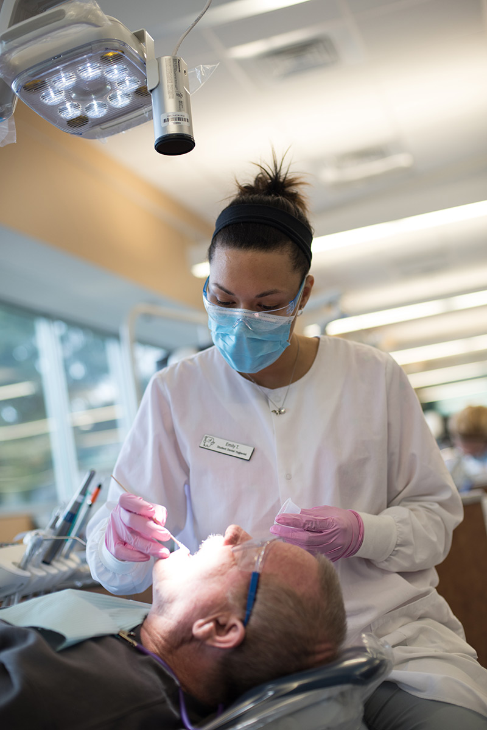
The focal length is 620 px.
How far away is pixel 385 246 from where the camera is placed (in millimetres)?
5664

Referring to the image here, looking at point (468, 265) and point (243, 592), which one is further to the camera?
point (468, 265)

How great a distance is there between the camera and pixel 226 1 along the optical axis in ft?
8.58

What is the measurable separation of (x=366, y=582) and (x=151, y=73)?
1.16 m

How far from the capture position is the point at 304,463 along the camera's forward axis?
1.45 meters

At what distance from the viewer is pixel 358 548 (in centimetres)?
130

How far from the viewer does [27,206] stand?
10.5ft

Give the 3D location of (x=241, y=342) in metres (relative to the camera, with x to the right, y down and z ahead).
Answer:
(0.00, -0.05, 1.45)

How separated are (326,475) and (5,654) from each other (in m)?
0.77

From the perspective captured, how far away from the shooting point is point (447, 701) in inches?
45.1

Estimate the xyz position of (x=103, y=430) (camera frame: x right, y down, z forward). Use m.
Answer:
(-1.19, 0.56, 5.30)

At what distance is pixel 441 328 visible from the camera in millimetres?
9391

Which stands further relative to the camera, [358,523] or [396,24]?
[396,24]

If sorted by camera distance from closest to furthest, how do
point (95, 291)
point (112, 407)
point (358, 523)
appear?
point (358, 523) < point (95, 291) < point (112, 407)

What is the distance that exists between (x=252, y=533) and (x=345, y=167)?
3.48 meters

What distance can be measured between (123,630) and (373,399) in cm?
78

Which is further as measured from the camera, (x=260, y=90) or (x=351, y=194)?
(x=351, y=194)

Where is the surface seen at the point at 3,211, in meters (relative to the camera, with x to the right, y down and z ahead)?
(-1.17, -0.75, 3.03)

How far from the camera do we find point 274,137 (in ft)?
12.9

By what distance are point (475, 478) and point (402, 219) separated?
186 centimetres

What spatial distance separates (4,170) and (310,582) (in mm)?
2746

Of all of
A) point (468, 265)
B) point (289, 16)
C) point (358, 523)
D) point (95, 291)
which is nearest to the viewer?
point (358, 523)

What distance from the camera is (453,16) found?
295cm
